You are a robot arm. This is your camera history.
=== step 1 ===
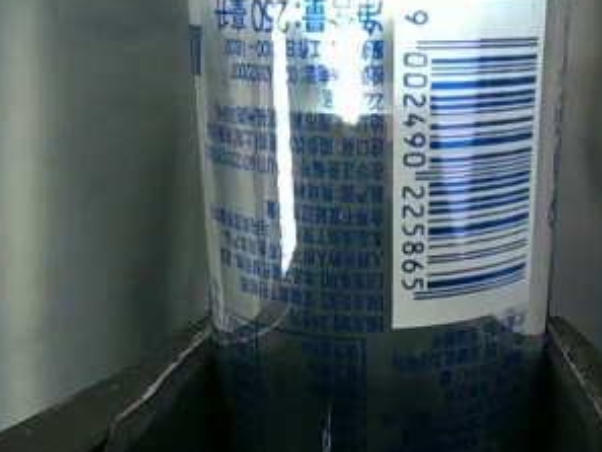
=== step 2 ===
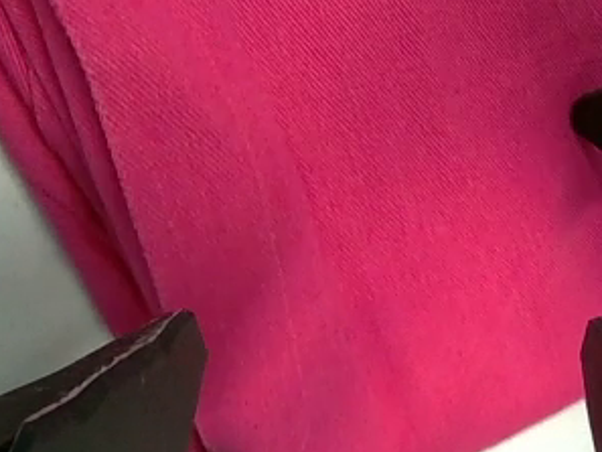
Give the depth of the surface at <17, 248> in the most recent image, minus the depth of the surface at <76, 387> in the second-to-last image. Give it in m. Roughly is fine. 0.04 meters
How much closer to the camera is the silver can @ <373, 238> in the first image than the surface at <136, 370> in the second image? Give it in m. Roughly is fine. 0.03 meters
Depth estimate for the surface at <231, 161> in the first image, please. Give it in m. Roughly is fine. 0.10 meters
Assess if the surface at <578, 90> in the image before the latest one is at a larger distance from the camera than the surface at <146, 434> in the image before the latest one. yes
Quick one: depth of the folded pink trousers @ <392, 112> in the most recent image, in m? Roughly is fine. 0.24 meters
